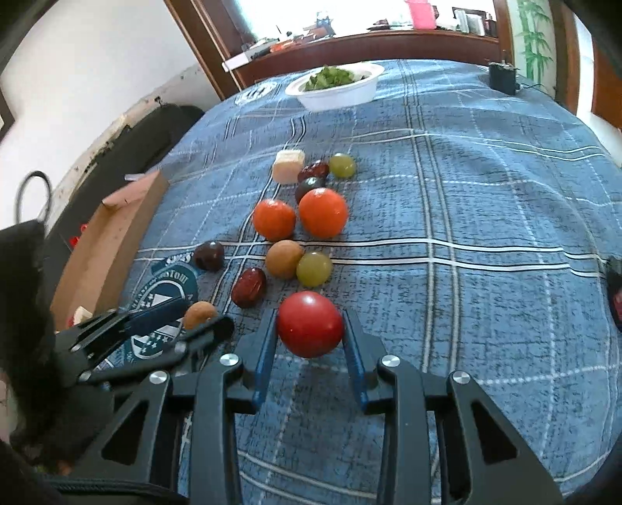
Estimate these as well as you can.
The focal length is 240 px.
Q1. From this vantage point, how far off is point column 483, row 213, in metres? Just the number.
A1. 0.140

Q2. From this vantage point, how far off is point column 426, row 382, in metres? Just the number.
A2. 0.068

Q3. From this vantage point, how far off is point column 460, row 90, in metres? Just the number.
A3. 0.249

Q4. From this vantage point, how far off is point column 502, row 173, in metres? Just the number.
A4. 0.148

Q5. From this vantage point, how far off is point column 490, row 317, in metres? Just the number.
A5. 0.103

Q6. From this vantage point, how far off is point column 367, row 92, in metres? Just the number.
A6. 0.259

